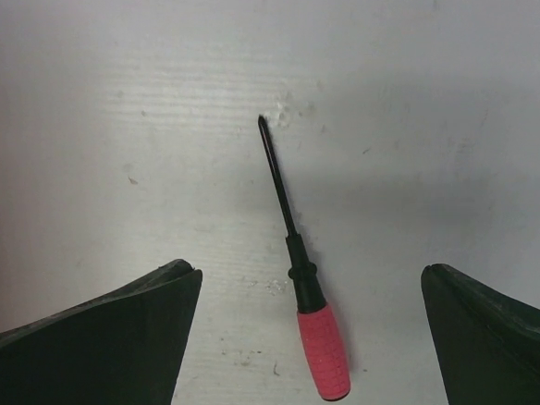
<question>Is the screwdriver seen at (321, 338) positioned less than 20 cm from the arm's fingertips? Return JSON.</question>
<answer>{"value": true}</answer>
